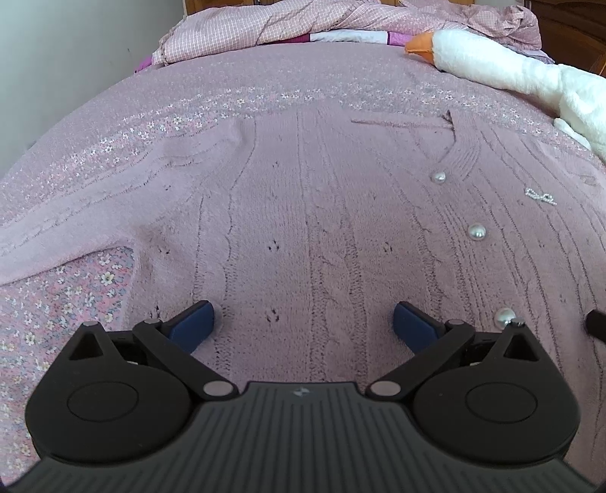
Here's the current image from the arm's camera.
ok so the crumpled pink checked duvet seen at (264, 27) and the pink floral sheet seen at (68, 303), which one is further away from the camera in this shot The crumpled pink checked duvet, it's more distant.
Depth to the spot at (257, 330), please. Somewhere near 14.2 cm.
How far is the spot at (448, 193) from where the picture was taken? That's 20.6 cm.
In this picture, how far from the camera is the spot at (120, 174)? Around 26.8 cm.
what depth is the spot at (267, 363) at Maybe 12.9 cm.
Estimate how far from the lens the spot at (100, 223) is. The camera is 21.0 cm from the spot at (100, 223).
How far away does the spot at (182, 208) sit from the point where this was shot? It's roughly 21.1 cm from the lens.
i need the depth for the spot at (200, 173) About 24.2 cm.
